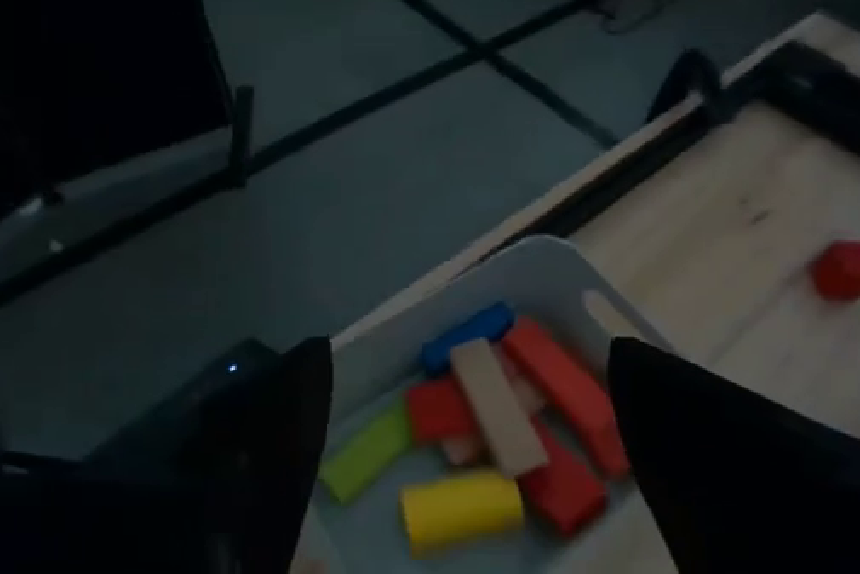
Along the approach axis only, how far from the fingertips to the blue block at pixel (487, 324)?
Around 20.7 centimetres forward.
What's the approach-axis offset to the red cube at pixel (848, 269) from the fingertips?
Around 25.6 centimetres forward.
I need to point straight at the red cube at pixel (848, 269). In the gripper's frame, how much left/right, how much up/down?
To center the red cube at pixel (848, 269) on the tool axis, the gripper moves 27.8 centimetres right and 7.0 centimetres down.
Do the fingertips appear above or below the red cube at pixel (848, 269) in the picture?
The fingertips appear below the red cube at pixel (848, 269) in the picture.
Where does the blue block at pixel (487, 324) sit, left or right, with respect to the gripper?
Confirmed: right.
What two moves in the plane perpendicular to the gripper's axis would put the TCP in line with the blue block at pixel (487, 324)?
Move the gripper 2.6 centimetres right and 8.8 centimetres down.
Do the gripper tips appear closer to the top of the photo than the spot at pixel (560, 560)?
Yes.
